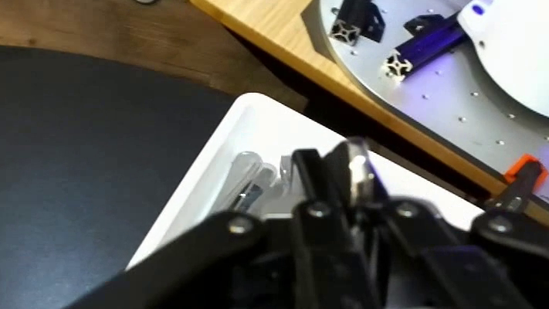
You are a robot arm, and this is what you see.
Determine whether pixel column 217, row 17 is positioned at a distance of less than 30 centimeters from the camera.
No
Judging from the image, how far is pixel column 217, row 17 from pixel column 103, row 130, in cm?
~19.8 centimeters
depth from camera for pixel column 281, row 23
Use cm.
~56.6 centimeters
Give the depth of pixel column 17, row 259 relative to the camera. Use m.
~0.362 meters
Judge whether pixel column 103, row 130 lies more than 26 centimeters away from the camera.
Yes
